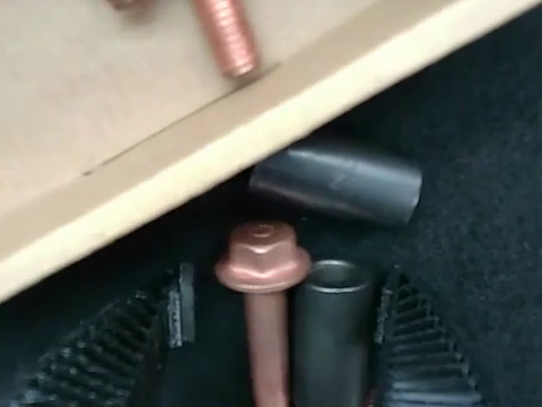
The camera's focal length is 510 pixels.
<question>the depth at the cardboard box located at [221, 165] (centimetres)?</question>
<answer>8.1 centimetres</answer>
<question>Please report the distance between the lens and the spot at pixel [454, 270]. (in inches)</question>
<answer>5.3 inches</answer>
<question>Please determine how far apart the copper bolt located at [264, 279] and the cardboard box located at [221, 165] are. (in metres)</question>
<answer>0.034 metres</answer>
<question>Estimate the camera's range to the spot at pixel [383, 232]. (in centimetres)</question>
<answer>13.0 centimetres</answer>
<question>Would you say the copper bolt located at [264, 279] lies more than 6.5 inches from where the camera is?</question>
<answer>no</answer>
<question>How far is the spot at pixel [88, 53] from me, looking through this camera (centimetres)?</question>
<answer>10.6 centimetres</answer>
